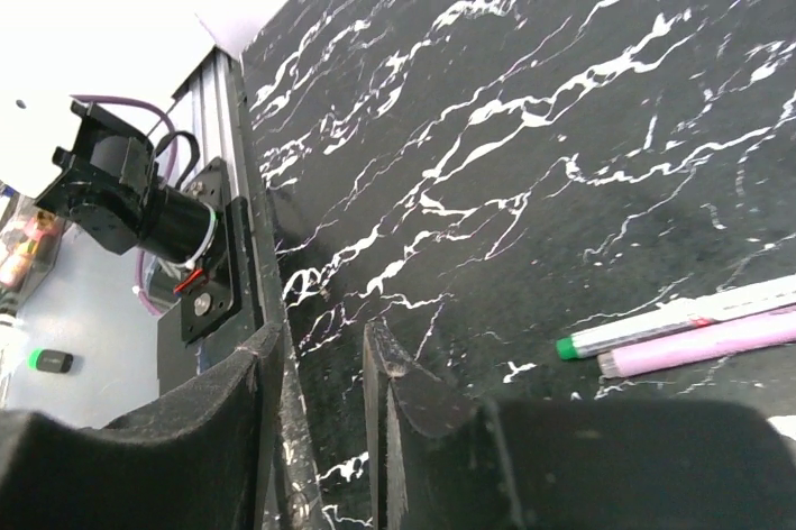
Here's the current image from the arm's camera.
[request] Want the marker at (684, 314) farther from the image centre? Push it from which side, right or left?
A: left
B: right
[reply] A
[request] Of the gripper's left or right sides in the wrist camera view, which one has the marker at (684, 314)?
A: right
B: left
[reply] A
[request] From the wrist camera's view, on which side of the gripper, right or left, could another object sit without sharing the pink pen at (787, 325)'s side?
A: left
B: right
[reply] A
